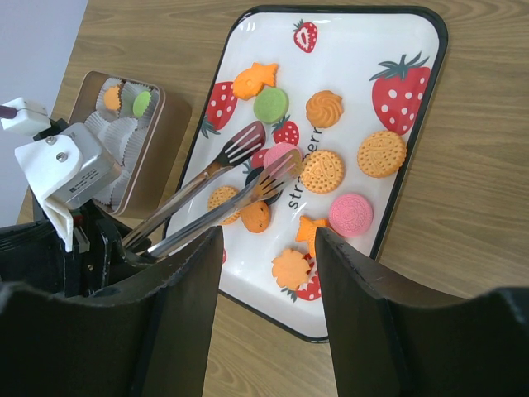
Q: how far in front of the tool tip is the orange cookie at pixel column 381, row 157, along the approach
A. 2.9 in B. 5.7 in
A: B
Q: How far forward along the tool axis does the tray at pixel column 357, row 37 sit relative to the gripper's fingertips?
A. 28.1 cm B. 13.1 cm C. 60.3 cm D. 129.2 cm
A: A
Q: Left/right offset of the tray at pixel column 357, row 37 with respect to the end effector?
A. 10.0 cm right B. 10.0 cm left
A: A
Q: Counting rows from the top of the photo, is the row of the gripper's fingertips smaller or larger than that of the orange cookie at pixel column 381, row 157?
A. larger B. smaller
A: A
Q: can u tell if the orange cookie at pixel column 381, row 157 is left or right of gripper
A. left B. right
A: B
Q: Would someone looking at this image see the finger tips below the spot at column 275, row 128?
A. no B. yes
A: B
